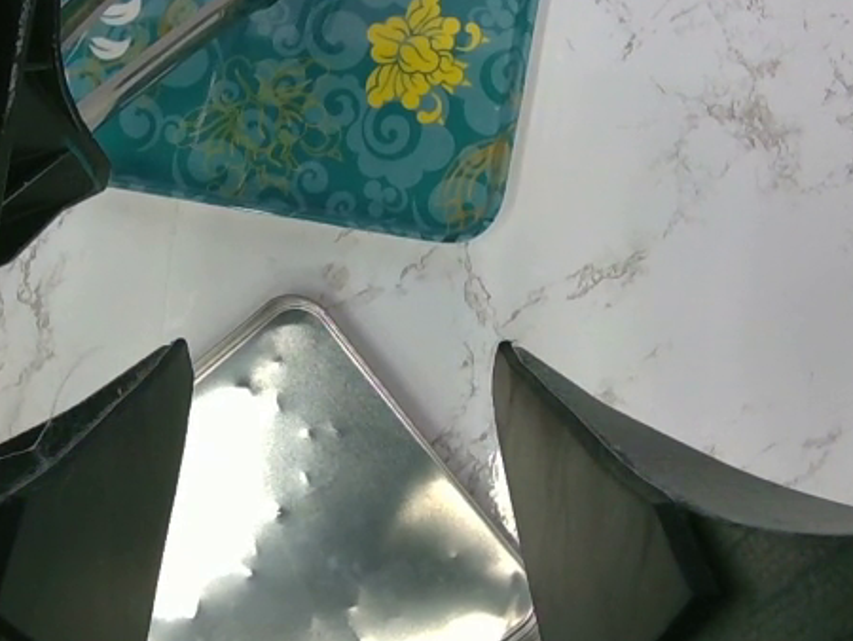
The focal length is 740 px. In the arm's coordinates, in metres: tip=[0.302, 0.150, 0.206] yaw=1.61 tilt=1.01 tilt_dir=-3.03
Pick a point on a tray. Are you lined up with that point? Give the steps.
Tray: pixel (268, 126)
Where the gripper would land if lowered vertically: (395, 364)
Offset right in the picture: about -0.058 m
Offset up in the picture: about 0.113 m
Picture right, in the arm's axes = (cos(yaw), sin(yaw)) = (cos(1.61), sin(1.61)) = (-0.039, 0.999)
Picture up, in the arm's axes = (-sin(yaw), cos(yaw)) = (-0.999, -0.039)
Move = offset right * picture right + offset up * picture up = -0.058 * (-0.039, 0.999) + 0.113 * (-0.999, -0.039) = (-0.111, -0.062) m
Target = tip + move = (0.302, 0.150) + (-0.111, -0.062) = (0.191, 0.088) m
Distance to move = sqrt((-0.111)^2 + (-0.062)^2) = 0.127 m
Lined up (within 0.02 m)? 0.127 >= 0.02, so no
